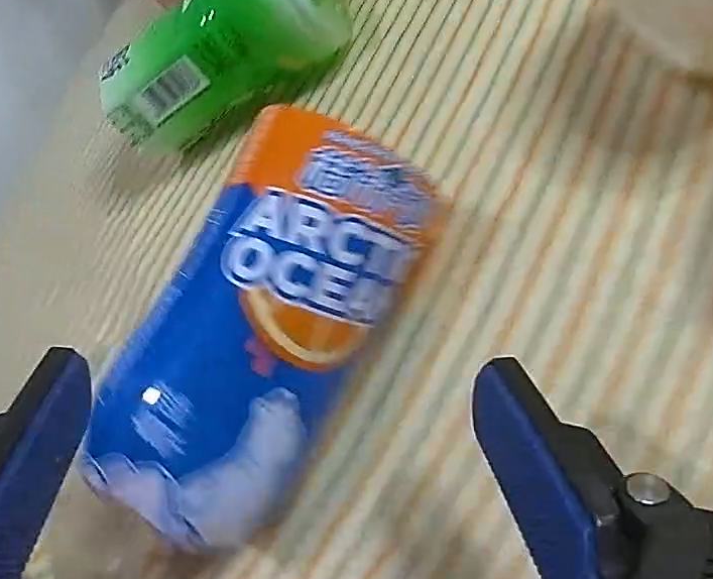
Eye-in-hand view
the spot at pixel [472, 330] camera distance = 0.191 m
range to the spot at pixel [77, 187] = 0.370 m
lens-to-spot at pixel [301, 244] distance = 0.167 m
closer to camera (the spot at pixel [84, 47] vs the spot at pixel [79, 118]) = The spot at pixel [79, 118]
measured distance the spot at pixel [301, 244] to the spot at pixel [84, 47] = 0.470 m
